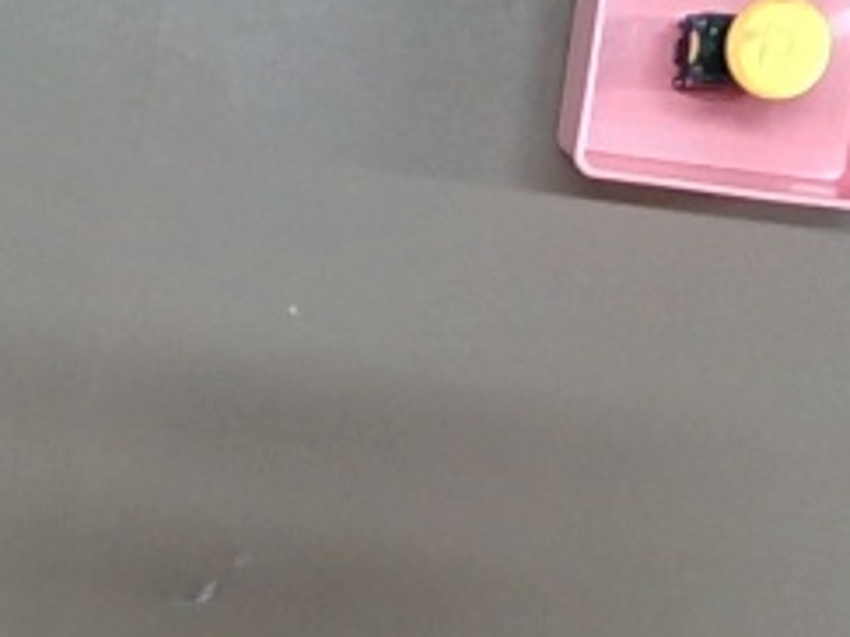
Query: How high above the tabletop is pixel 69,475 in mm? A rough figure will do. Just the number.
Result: 0
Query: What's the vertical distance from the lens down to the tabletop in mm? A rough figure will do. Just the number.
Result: 586
